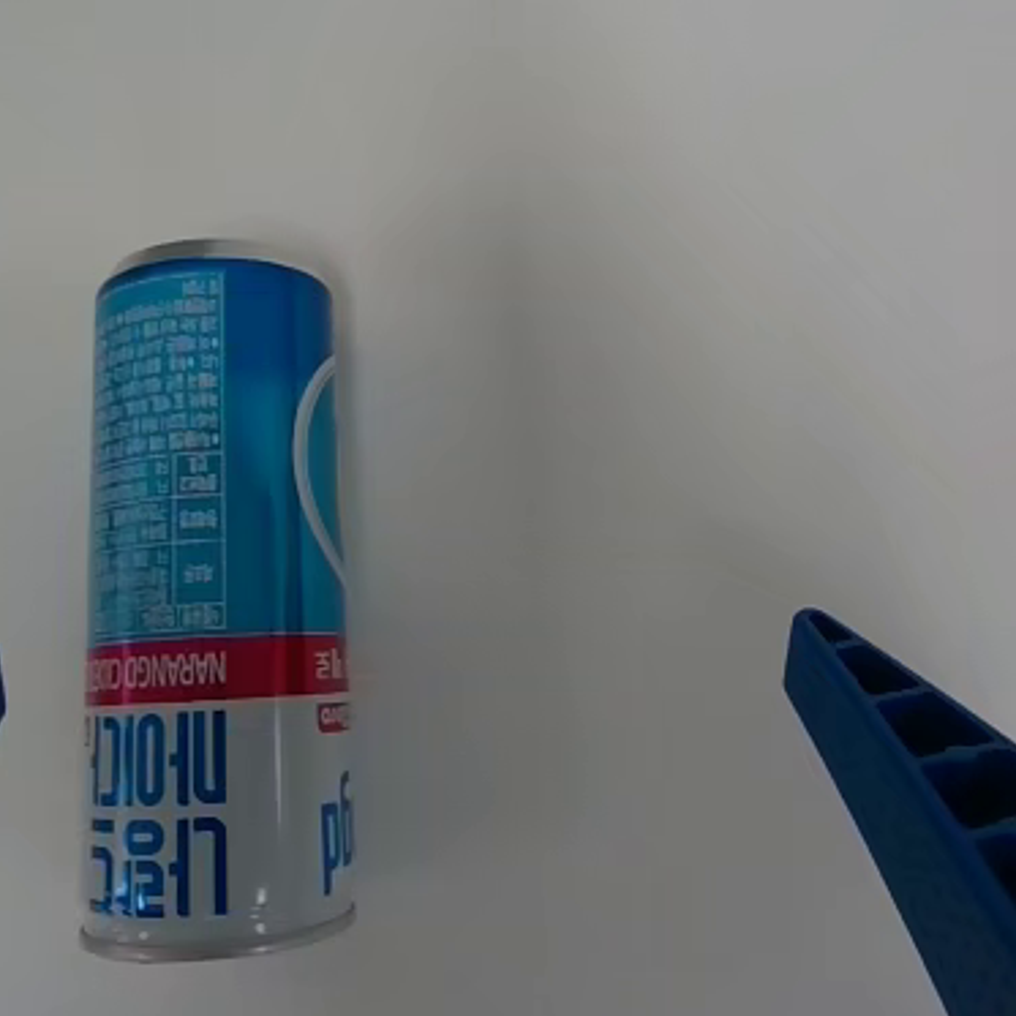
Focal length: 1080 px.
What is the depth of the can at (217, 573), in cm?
19.8
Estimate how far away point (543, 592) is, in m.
0.239
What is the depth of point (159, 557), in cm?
20.0
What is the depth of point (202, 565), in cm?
19.9
